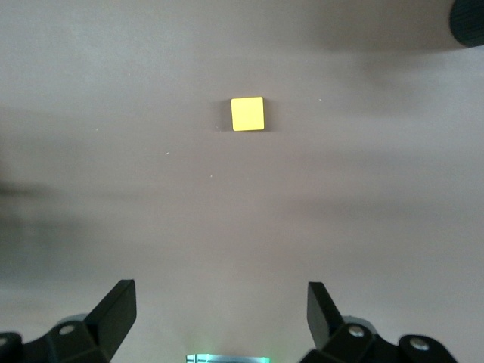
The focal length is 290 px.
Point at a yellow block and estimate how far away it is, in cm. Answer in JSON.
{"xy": [247, 110], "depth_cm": 46.0}
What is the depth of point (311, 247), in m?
0.59
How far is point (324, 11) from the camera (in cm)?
45.5
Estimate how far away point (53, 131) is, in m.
0.52
